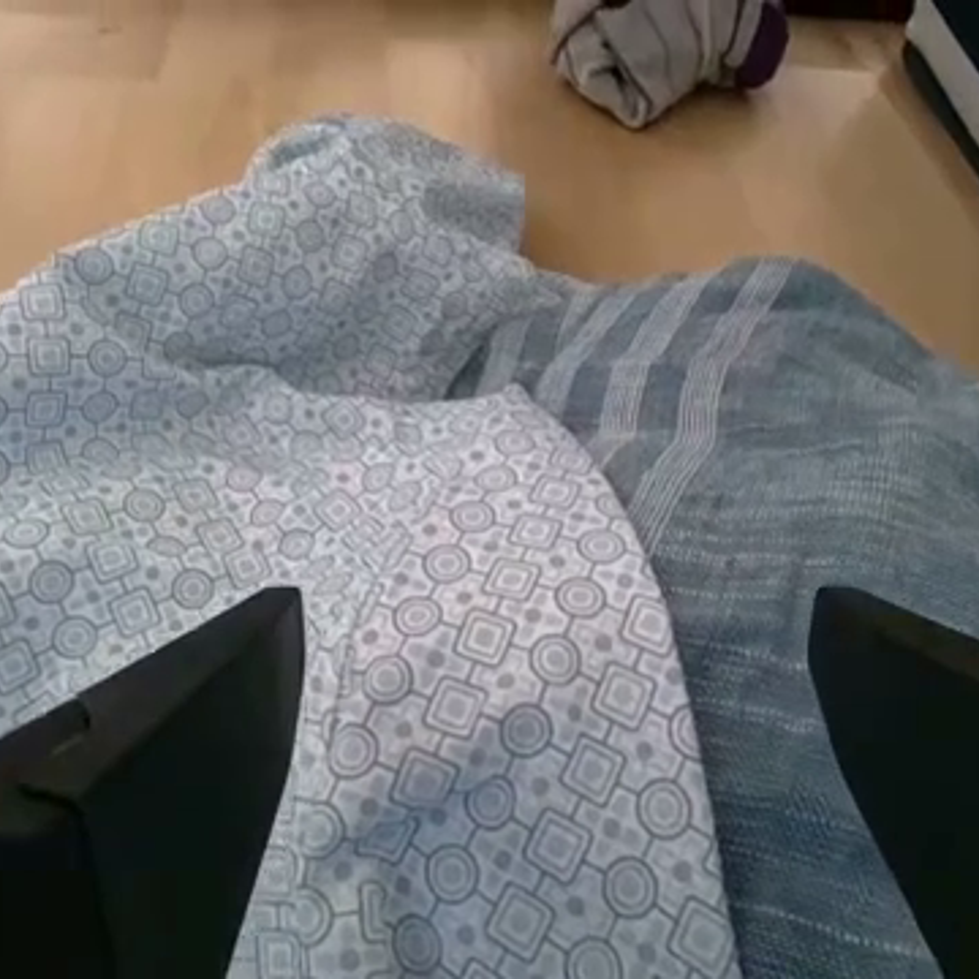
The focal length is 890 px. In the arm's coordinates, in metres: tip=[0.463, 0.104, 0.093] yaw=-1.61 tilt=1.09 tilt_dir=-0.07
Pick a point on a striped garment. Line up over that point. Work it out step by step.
Striped garment: pixel (817, 463)
Where the gripper would land: (551, 689)
Error right in the image ≈ 0.049 m
Error up in the image ≈ 0.047 m
Image right, in the arm's axes = (cos(yaw), sin(yaw)) = (cos(-1.61), sin(-1.61)) = (-0.039, -0.999)
Image up, in the arm's axes = (-sin(yaw), cos(yaw)) = (0.999, -0.039)
Move = error right × image right + error up × image up = 0.049 × (-0.039, -0.999) + 0.047 × (0.999, -0.039) = (0.045, -0.051) m
New position = tip + move = (0.463, 0.104) + (0.045, -0.051) = (0.508, 0.053) m
Distance to move = √(0.045² + (-0.051)²) = 0.068 m
Lined up before the move (within 0.02 m)? 0.068 ≥ 0.02, so no
